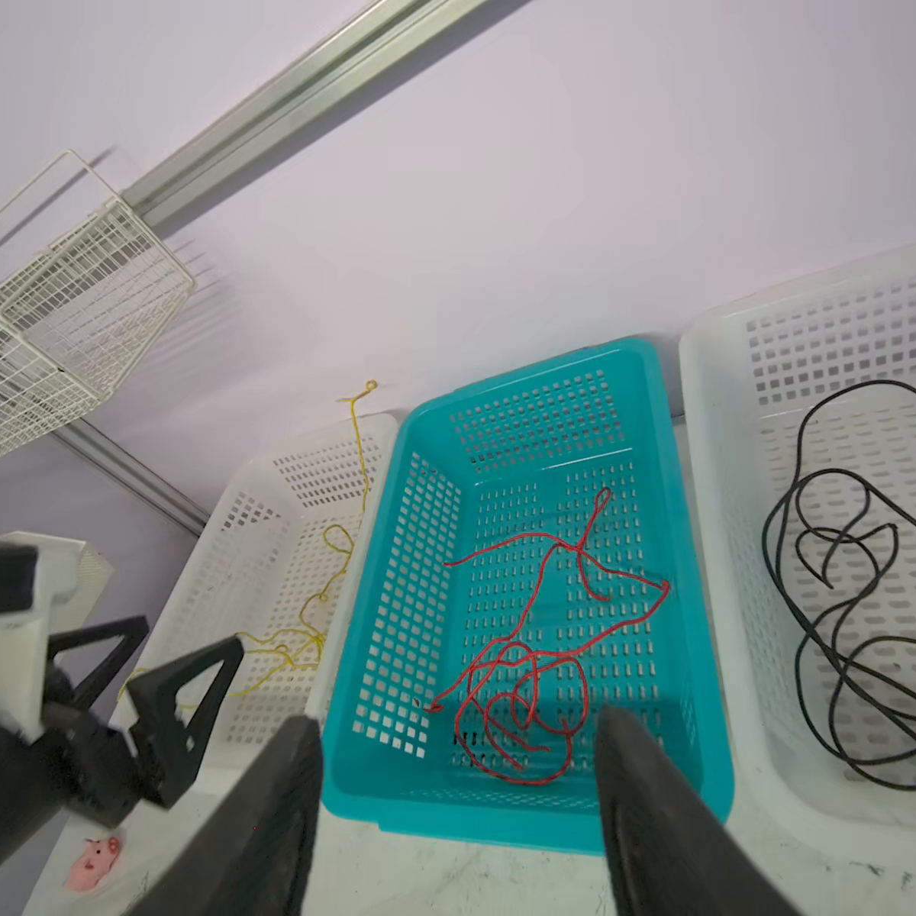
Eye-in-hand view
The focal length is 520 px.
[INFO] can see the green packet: False.
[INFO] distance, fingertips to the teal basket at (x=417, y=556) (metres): 0.399
